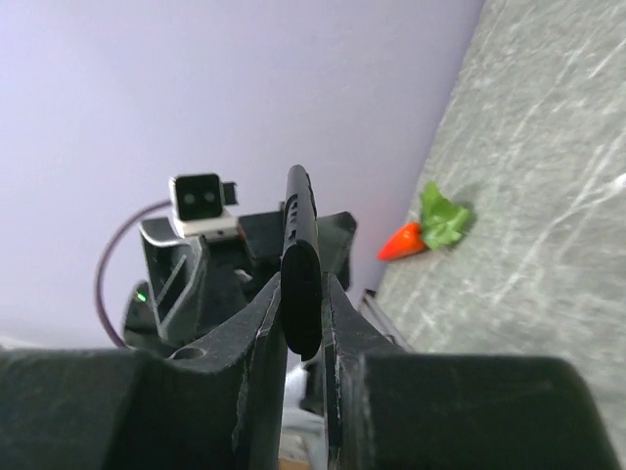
What depth would a depth sensor at the camera report for point <549, 261>?
(A) 0.356 m
(B) 0.739 m
Answer:
(A) 0.356 m
How much greater is the camera distance to point <441, 124> than to point <551, 189>?
(A) 0.290 m
(B) 0.151 m
(C) 0.078 m
Answer:
(A) 0.290 m
Estimate the distance that separates point <351, 189> and point <549, 261>.
(A) 0.408 m
(B) 0.236 m
Answer:
(A) 0.408 m
What's farther from the viewpoint: point <293, 379> or point <258, 368>?
(A) point <293, 379>
(B) point <258, 368>
Answer:
(A) point <293, 379>
Camera distance of point <423, 282>?
(A) 0.374 m
(B) 0.160 m
(C) 0.573 m
(D) 0.244 m
Answer:
(C) 0.573 m
